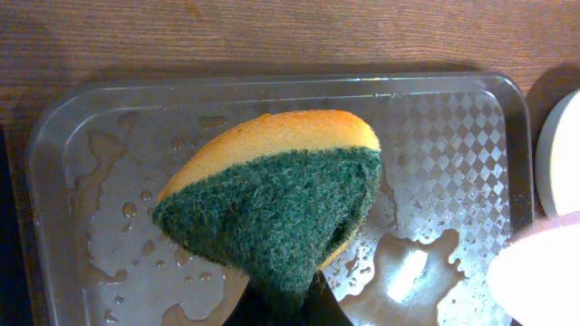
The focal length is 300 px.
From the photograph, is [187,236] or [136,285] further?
[136,285]

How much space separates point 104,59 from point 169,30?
1.81 inches

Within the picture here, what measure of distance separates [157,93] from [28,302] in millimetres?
147

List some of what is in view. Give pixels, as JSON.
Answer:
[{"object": "wet clear tray", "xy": [435, 136]}]

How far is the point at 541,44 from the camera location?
1.062 ft

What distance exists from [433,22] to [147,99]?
0.258 m

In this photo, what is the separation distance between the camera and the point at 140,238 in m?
0.195

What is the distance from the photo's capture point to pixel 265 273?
2.71 inches

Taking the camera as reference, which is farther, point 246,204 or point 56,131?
point 56,131

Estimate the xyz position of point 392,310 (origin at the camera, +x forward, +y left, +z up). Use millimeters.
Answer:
(263, -91, -132)

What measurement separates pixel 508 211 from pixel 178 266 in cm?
32.7

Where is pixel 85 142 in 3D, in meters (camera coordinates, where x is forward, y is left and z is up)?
(0.183, 0.129, 0.013)

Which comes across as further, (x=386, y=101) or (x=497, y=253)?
(x=497, y=253)

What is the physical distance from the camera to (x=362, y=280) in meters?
0.252

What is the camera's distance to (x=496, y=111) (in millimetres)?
300

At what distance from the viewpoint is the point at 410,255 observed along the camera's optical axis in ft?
0.879

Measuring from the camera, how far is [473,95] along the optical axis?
28.9cm

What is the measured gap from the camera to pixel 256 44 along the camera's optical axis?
219 mm
